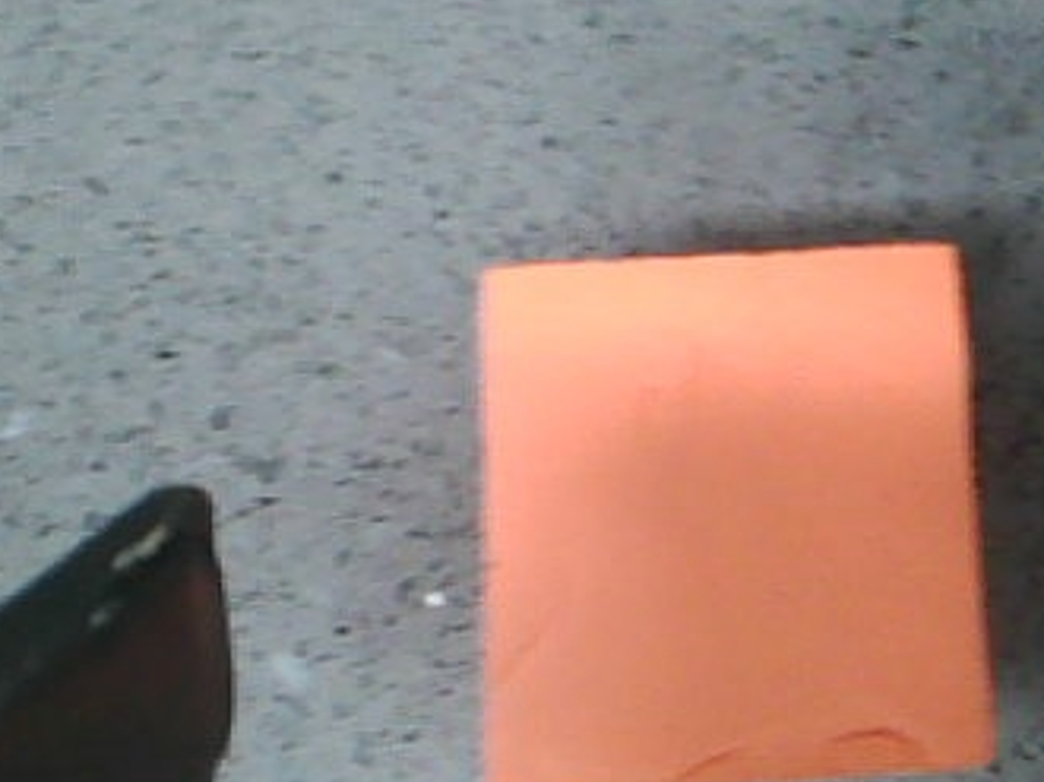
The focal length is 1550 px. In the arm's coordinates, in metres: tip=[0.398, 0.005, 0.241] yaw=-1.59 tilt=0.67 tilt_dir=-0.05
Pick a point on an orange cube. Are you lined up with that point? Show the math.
Orange cube: pixel (732, 565)
Where the gripper would land, going straight down: (752, 618)
Gap right in the picture ≈ -0.002 m
Gap up in the picture ≈ 0.006 m
Picture right, in the arm's axes = (cos(yaw), sin(yaw)) = (cos(-1.59), sin(-1.59)) = (-0.019, -1.000)
Picture up, in the arm's axes = (-sin(yaw), cos(yaw)) = (1.000, -0.019)
Move = gap right * picture right + gap up * picture up = -0.002 * (-0.019, -1.000) + 0.006 * (1.000, -0.019) = (0.006, 0.002) m
Goal = tip + move = (0.398, 0.005) + (0.006, 0.002) = (0.404, 0.007) m
Length of the move = sqrt(0.006^2 + 0.002^2) = 0.006 m
Lined up (within 0.02 m)? 0.006 < 0.02, so yes
